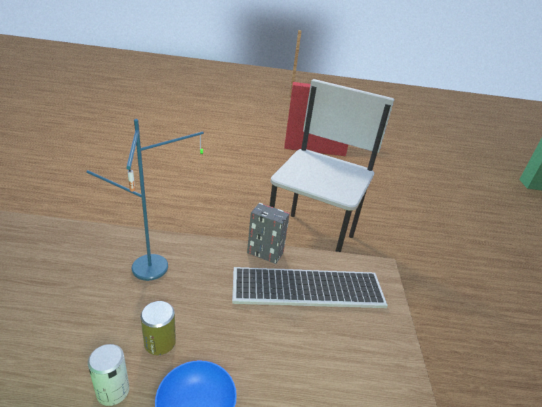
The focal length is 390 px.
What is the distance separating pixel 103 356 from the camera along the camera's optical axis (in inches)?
30.47

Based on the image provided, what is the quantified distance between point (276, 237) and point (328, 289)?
21.0 centimetres

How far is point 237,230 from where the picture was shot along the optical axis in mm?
2295

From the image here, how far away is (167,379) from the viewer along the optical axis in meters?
0.838

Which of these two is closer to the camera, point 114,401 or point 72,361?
point 114,401

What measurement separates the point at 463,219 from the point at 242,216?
1.477 meters

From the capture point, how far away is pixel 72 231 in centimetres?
124.3

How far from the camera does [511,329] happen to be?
189.3cm

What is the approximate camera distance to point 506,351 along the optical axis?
5.853 ft

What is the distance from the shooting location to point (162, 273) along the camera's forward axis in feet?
3.672

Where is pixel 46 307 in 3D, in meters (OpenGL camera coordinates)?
(-0.568, -0.263, -0.999)

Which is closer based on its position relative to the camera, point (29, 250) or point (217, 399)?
point (217, 399)

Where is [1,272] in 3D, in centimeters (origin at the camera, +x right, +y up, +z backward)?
(-73.7, -18.8, -107.8)

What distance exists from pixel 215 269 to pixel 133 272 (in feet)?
0.755

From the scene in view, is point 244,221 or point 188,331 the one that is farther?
point 244,221

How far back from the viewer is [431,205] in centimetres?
274.2

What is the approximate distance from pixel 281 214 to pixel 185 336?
1.391 ft
